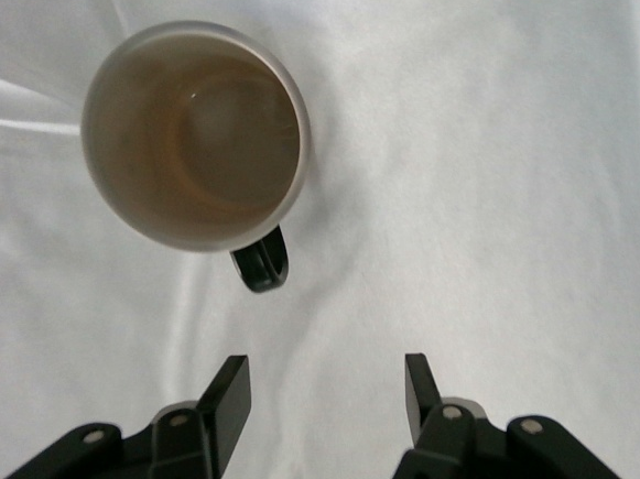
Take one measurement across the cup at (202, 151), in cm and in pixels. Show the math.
True span ~ 10.3 cm
Edge pixels: (157, 240), (258, 44)
Span in pixels = sqrt((258 - 157)**2 + (240 - 44)**2) = 220 px
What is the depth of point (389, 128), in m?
0.259
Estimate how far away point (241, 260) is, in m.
0.202
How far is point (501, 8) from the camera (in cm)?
25.0
